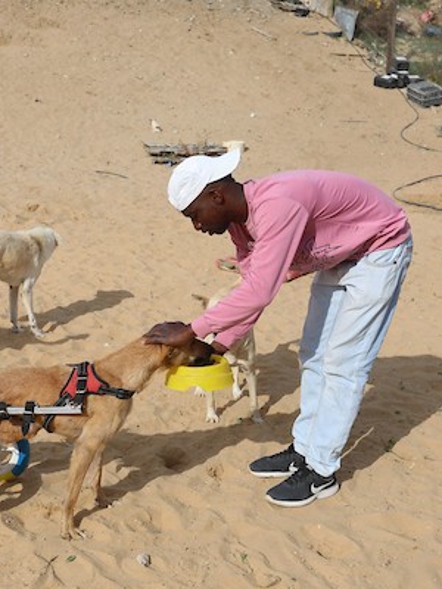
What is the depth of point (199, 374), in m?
3.688
